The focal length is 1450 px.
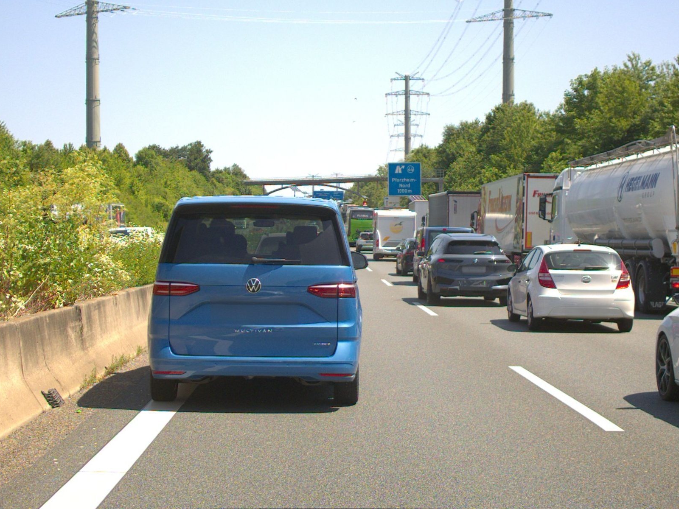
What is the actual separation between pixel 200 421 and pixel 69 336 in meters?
2.50

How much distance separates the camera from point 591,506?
8.34m

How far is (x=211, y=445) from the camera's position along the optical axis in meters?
10.6

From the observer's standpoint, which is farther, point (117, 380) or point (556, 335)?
point (556, 335)

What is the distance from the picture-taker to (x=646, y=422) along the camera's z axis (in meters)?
12.3

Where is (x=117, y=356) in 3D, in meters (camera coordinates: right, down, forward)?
(-2.44, 1.12, 15.98)

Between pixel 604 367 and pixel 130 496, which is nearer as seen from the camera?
pixel 130 496

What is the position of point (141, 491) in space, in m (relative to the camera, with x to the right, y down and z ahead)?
(-1.19, 1.41, 8.72)

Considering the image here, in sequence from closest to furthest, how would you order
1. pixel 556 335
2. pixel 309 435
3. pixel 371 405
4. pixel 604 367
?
pixel 309 435
pixel 371 405
pixel 604 367
pixel 556 335

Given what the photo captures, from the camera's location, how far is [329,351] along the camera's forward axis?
40.5ft

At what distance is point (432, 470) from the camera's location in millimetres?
9579

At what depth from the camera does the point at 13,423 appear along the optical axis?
10676mm

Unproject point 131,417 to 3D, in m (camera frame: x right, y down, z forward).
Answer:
(-1.72, 1.34, 12.01)

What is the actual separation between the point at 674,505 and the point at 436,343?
13.0 m

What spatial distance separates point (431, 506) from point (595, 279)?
16.4 m

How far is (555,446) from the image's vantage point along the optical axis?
426 inches

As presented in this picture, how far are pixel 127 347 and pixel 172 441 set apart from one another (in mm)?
6353

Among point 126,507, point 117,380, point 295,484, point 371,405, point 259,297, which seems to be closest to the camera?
point 126,507

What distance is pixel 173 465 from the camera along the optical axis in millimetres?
9509

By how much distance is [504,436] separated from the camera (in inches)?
448

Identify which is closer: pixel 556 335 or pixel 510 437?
pixel 510 437

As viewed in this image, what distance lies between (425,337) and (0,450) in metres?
12.7

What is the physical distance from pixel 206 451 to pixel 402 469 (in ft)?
4.87
